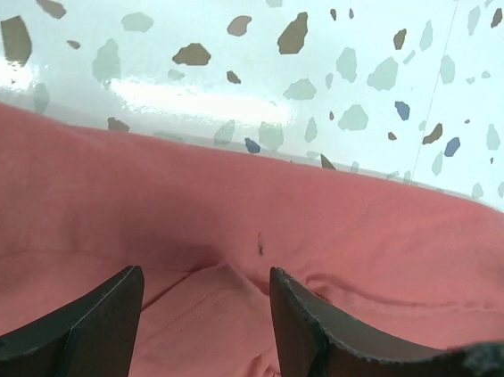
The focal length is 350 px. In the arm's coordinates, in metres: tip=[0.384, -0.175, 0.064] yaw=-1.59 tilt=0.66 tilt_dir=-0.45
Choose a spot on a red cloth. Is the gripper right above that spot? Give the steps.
Red cloth: at (46, 205)
Going straight down, the gripper lands at: (190, 253)
Offset right in the image ≈ -0.065 m
Offset up in the image ≈ 0.026 m
Image right, in the arm's axes = (cos(yaw), sin(yaw)) = (cos(-1.59), sin(-1.59)) = (-0.019, -1.000)
Image up, in the arm's axes = (-sin(yaw), cos(yaw)) = (1.000, -0.019)
Move = offset right × image right + offset up × image up = -0.065 × (-0.019, -1.000) + 0.026 × (1.000, -0.019) = (0.027, 0.065) m
Goal = tip + move = (0.384, -0.175) + (0.027, 0.065) = (0.411, -0.110) m
Distance to move = √(0.027² + 0.065²) = 0.070 m
Lined up (within 0.02 m)? 0.070 ≥ 0.02, so no
